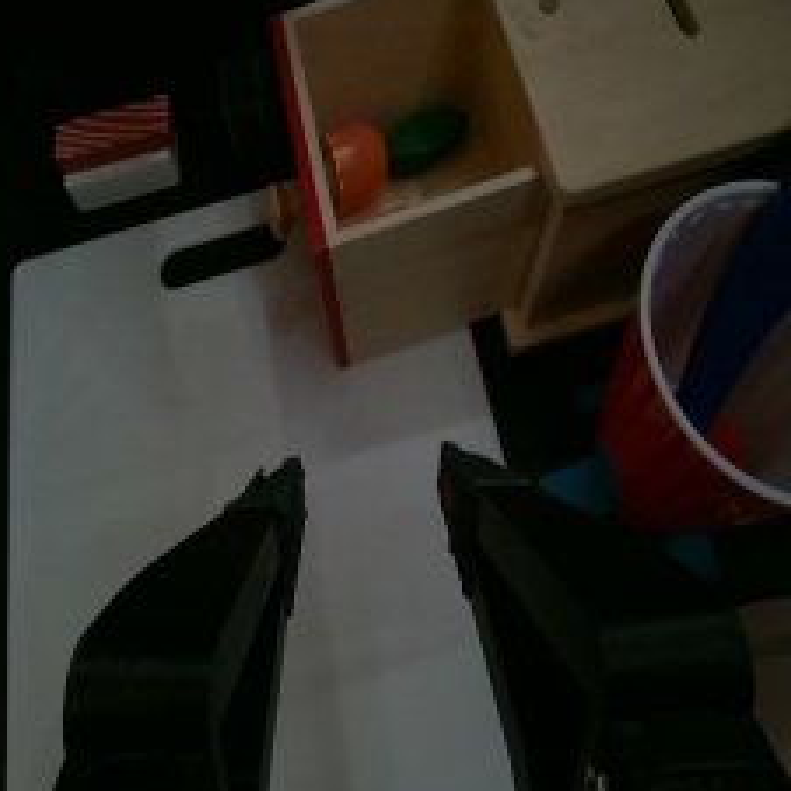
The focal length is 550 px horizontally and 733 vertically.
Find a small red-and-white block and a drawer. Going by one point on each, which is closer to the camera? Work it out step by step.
Small red-and-white block: pixel (124, 152), depth ≈ 35.4 cm
Drawer: pixel (449, 246), depth ≈ 26.0 cm
Comparison: 26.0 < 35.4
Answer: drawer
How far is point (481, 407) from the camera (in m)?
0.309
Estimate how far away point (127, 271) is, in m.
0.356
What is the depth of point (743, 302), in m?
0.223
